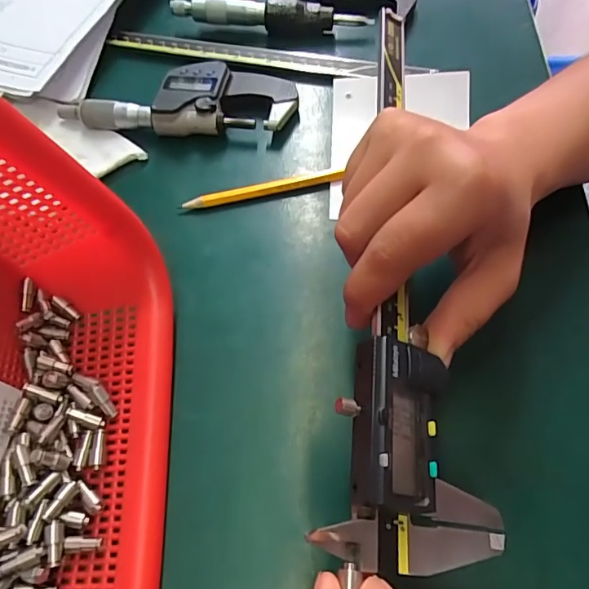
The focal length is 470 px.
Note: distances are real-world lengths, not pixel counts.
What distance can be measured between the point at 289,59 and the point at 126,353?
0.238 metres

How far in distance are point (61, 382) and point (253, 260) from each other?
0.122m

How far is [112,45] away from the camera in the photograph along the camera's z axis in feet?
1.171

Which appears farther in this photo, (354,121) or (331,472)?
(354,121)

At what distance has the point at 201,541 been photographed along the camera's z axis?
214 millimetres

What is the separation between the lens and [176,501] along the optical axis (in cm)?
22.0

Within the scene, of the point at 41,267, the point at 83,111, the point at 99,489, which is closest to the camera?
the point at 99,489

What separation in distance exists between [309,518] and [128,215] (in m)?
0.172

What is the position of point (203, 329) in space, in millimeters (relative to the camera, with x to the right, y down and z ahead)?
(-51, 19, 261)

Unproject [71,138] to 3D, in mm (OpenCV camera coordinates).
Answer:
(-152, -107, 323)

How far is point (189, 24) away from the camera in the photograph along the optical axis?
1.200 feet

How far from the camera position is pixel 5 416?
0.741ft

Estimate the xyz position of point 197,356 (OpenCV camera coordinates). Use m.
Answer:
(-0.052, 0.034, 0.252)

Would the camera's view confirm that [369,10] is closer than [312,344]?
No

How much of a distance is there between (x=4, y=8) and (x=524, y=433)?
454mm

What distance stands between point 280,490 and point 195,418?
0.182ft

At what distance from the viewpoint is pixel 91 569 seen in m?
0.209

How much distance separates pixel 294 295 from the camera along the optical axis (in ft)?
0.884

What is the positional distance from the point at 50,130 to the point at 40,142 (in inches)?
6.13

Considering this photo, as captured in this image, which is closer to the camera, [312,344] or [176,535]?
[176,535]

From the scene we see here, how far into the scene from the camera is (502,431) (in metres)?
0.229

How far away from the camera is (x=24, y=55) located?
335mm

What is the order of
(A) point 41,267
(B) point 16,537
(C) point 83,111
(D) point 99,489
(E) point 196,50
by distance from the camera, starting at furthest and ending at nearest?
1. (E) point 196,50
2. (C) point 83,111
3. (A) point 41,267
4. (D) point 99,489
5. (B) point 16,537
